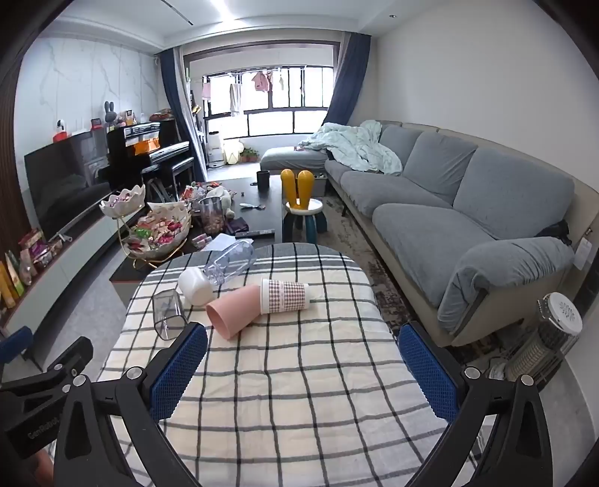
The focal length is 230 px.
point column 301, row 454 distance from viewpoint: 0.22 metres
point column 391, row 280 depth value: 1.25 metres
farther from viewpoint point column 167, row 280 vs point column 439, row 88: Point column 439, row 88
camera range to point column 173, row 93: 2.30 metres
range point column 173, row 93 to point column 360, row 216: 3.17 metres
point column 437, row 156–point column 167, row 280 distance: 1.78 metres
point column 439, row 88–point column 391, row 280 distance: 1.85 metres
